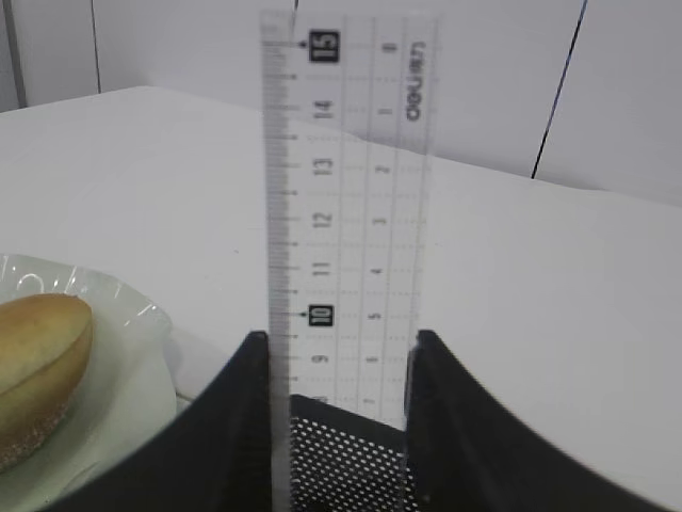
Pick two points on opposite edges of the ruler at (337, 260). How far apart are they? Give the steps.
Real size ≈ 3.0 cm
Edge pixels: (269, 260), (420, 260)
Size in pixels = 420 - 269 = 151 px
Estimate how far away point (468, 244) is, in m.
0.53
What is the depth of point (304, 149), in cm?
9.5
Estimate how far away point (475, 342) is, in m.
0.39
